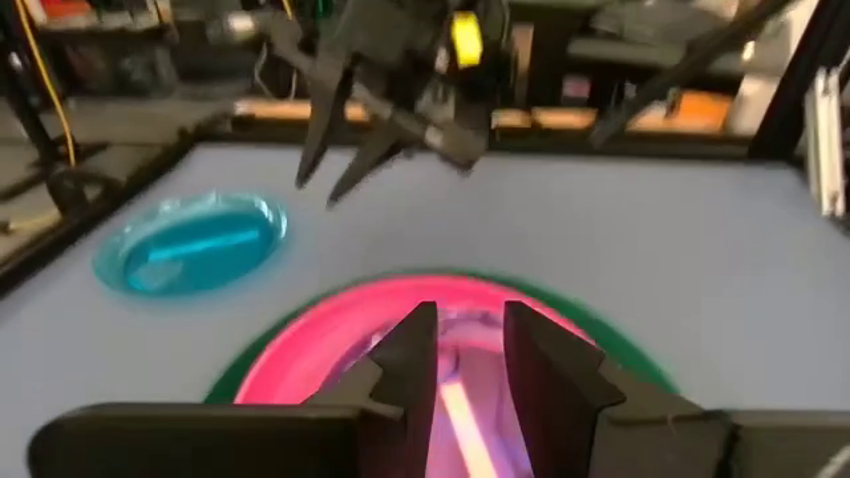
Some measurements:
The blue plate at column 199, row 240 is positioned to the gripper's left.
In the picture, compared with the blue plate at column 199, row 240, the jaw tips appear lower.
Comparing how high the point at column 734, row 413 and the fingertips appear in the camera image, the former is lower.
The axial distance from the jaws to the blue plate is 26.7 centimeters.
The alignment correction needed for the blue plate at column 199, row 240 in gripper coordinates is 21.9 centimeters to the left and 7.5 centimeters down.
